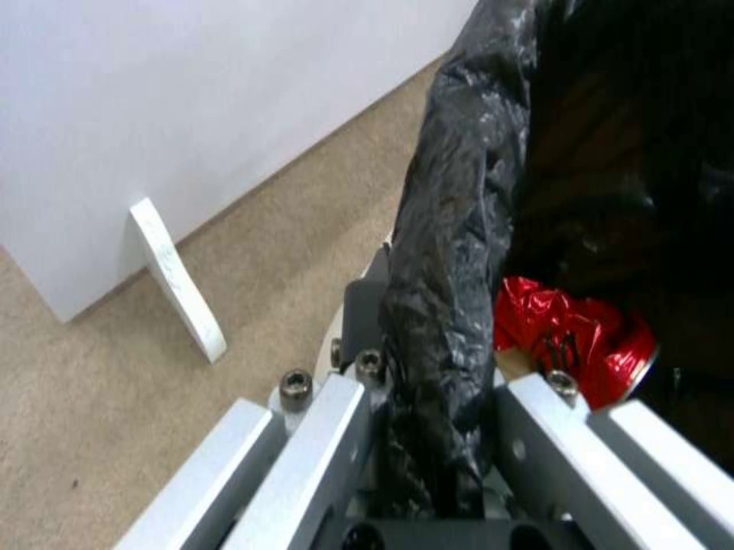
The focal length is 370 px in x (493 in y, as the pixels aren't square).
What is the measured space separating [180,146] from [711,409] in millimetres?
490

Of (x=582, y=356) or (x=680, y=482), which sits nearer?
(x=680, y=482)

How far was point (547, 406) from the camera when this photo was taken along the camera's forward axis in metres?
0.08

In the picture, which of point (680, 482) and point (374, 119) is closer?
point (680, 482)

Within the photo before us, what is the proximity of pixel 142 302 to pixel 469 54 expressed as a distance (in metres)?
0.50

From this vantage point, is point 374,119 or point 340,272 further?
point 374,119

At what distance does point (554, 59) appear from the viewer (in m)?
0.14

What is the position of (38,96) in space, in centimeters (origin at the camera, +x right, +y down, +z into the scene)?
(-26.5, -10.7, 30.0)

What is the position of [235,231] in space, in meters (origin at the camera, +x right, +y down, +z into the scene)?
(-0.197, -0.047, 0.561)

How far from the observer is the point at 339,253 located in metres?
0.58

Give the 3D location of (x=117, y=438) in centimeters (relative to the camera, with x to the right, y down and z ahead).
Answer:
(-27.8, 13.9, 41.3)

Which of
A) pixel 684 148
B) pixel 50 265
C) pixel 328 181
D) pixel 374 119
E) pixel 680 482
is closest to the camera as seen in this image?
pixel 680 482

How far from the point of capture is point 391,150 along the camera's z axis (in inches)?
27.82

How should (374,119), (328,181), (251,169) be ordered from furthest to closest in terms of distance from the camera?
1. (374,119)
2. (328,181)
3. (251,169)

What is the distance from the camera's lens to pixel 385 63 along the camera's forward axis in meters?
0.68

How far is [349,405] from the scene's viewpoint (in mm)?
84

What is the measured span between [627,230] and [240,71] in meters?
0.41

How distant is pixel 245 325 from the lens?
1.643 feet

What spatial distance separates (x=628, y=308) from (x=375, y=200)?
466mm

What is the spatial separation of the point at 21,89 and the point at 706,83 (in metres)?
0.43

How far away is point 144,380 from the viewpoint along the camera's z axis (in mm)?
445

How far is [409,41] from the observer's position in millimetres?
704

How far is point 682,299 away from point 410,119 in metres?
0.62
